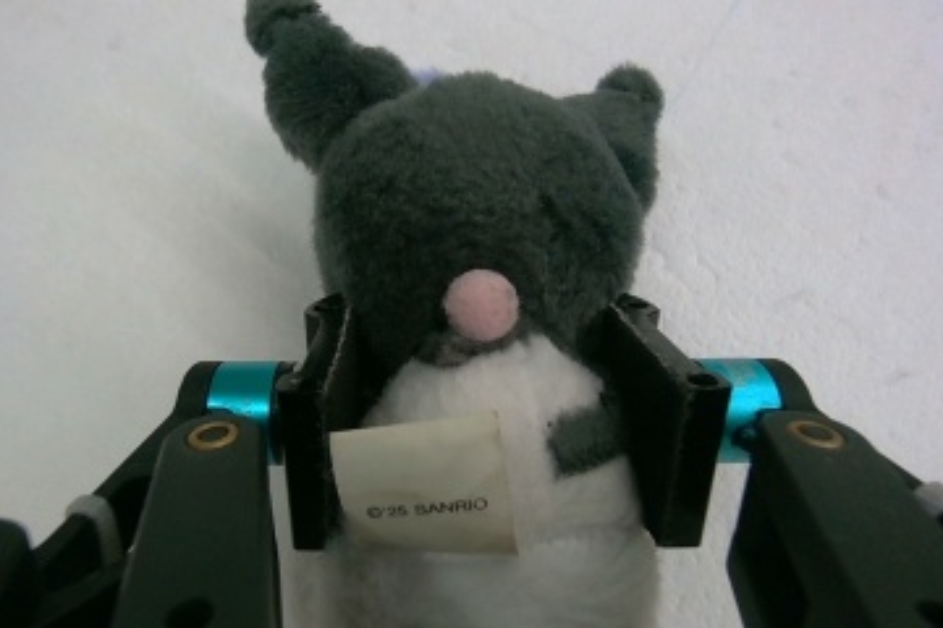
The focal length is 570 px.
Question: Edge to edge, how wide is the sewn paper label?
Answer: 2.0 centimeters

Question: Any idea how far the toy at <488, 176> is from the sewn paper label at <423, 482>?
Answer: 4.1 centimeters

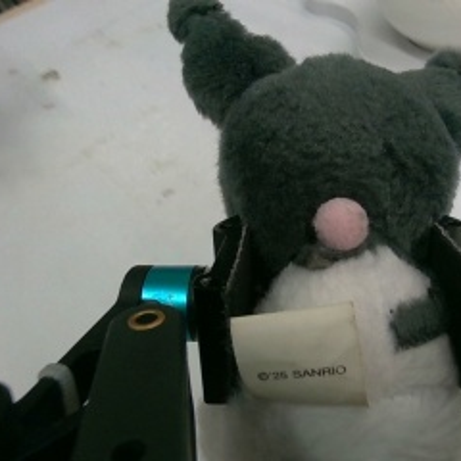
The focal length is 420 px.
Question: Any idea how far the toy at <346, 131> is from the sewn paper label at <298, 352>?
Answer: 4.1 centimeters

